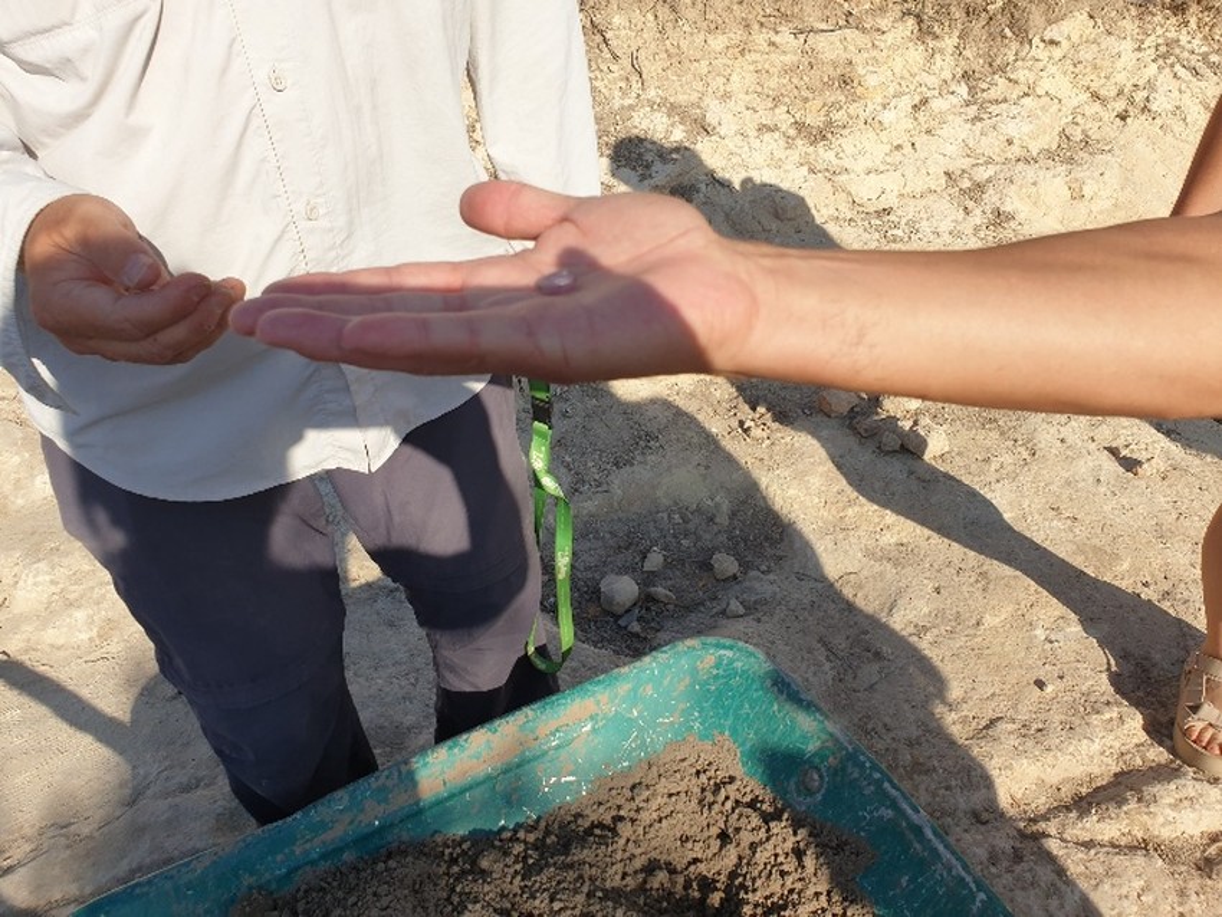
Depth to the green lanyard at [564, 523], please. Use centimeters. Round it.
153
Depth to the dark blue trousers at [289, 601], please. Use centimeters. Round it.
139
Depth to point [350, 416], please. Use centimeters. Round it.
136
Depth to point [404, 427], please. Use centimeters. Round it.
141
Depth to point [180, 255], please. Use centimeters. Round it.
127
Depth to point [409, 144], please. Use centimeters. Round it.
134
